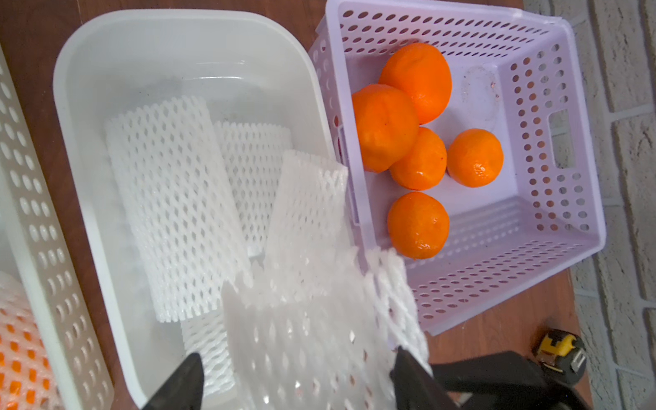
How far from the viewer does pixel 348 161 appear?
8.56 inches

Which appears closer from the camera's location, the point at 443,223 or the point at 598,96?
the point at 443,223

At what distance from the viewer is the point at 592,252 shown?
14.05 inches

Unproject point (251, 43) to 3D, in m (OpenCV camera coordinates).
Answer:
(-0.061, -0.118, 0.213)

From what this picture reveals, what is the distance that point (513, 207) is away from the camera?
435 millimetres

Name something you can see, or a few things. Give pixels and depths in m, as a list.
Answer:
- white tub (87,71): 0.159 m

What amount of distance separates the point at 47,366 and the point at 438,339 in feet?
1.179

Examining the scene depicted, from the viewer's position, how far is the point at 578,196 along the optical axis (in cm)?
37.4

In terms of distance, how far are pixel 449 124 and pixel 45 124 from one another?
1.361ft

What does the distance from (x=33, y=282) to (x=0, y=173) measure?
50mm

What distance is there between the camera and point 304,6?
30.1 cm

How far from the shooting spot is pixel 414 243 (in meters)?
0.296

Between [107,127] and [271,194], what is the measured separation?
12.5 cm

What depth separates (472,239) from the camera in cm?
38.9

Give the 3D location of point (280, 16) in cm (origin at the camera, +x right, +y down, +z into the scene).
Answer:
(-5.0, -18.3, 28.6)

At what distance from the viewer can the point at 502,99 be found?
441 mm

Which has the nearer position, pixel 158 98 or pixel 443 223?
pixel 158 98

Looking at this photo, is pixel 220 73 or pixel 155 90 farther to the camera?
pixel 220 73
